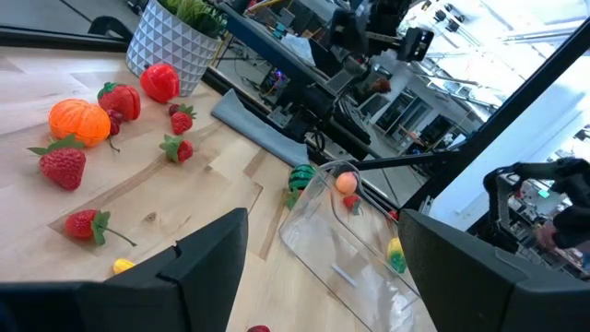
**If the red tomato located at (159, 79) had to be moved to sit on the centre marker, should it go right or left?**
right

**Were the photo printed and hung upside down on a wall, which of the red tomato located at (159, 79) or the red strawberry located at (177, 147) would be seen nearer the floor?**
the red tomato

